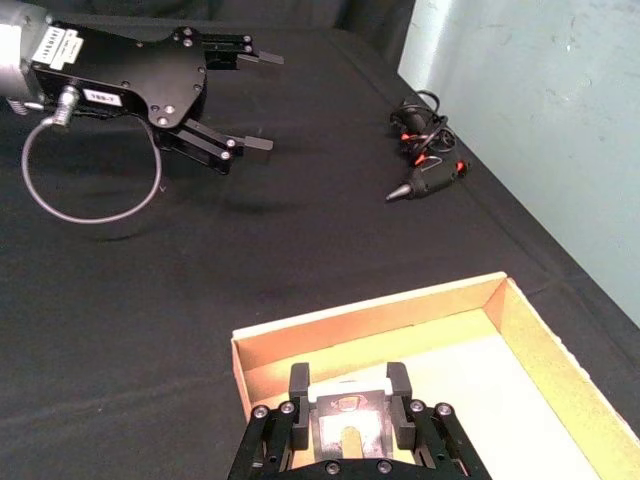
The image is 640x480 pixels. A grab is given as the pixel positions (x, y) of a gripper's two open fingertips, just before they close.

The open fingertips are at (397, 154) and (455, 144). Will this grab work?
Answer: Yes

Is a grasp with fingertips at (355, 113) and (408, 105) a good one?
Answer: No

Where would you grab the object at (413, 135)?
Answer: [[390, 137], [468, 154]]

